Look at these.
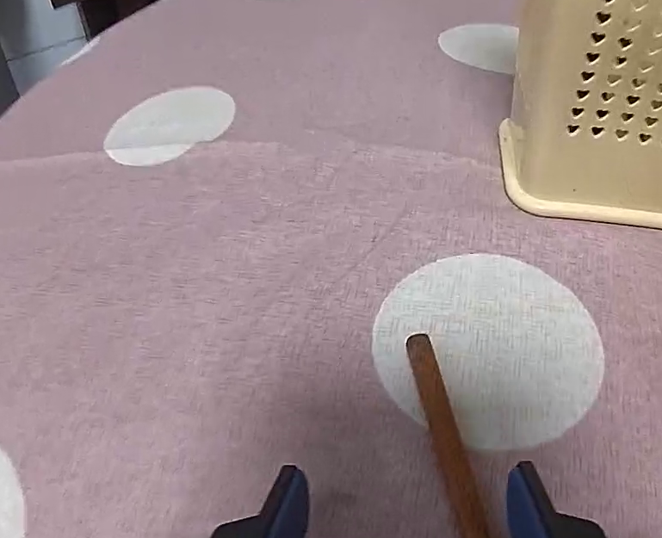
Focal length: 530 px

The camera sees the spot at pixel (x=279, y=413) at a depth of 14.4 centimetres.
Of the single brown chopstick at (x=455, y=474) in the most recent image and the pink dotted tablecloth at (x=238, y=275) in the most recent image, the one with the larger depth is the pink dotted tablecloth.
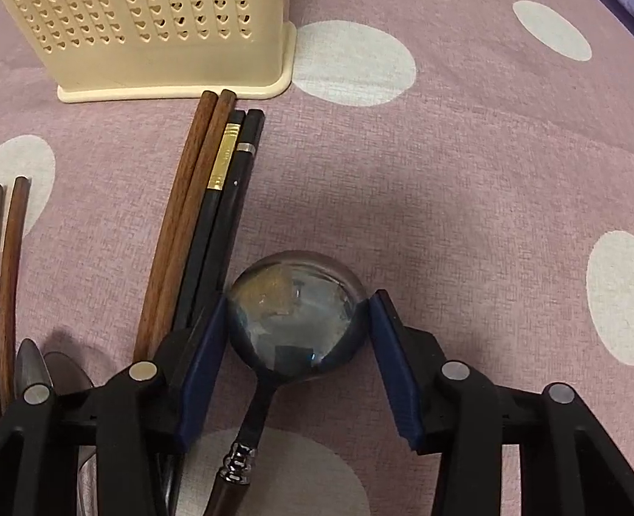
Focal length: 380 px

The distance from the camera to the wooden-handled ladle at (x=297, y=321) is 11.1 centimetres.
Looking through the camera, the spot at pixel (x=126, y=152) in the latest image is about 14.9 centimetres away.
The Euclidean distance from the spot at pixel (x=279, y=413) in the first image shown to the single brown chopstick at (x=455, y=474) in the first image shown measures 5.2 centimetres.
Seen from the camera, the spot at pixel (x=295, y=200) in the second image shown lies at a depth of 14.5 centimetres.
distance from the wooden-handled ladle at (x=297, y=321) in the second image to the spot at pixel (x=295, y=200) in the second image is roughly 5.4 centimetres
